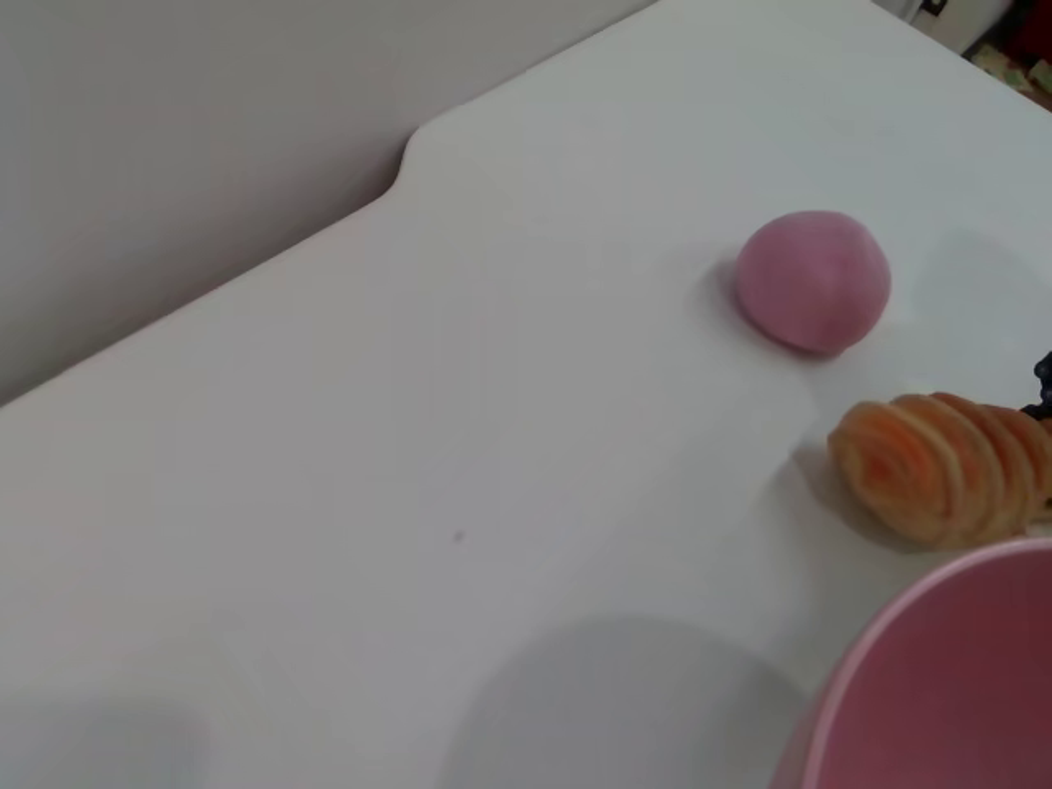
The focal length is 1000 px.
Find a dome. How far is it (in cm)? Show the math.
Position in the image: (814, 280)
Edges: (752, 239), (876, 322)
Size in pixels = √((876 − 752)² + (322 − 239)²) = 149 px
True size ≈ 6.4 cm
Distance = focal length × true size / size in pixels = 1000 × 6.4 / 149 = 43.0 cm
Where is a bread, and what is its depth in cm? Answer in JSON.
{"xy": [945, 469], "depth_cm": 36.0}
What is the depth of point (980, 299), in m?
0.508
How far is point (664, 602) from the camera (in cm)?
35.0
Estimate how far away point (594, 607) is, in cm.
34.2
